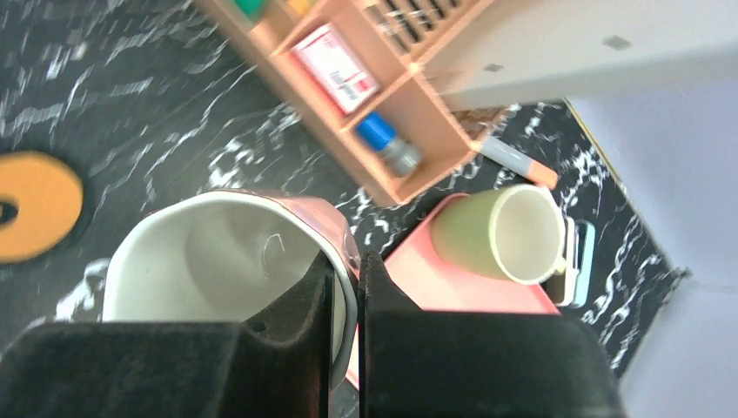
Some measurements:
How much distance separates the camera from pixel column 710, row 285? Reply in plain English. I'd estimate 567 mm.
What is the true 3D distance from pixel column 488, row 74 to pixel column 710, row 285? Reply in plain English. Around 555 mm, point to point.
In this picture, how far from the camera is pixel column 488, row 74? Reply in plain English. Roughly 285 mm.
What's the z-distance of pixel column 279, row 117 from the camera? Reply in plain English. Pixel column 279, row 117 sits about 335 mm away.
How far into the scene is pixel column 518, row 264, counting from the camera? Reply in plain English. 345 mm from the camera.
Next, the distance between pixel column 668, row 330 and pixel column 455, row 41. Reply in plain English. 534 mm
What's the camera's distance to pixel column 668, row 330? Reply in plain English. Close to 556 mm.
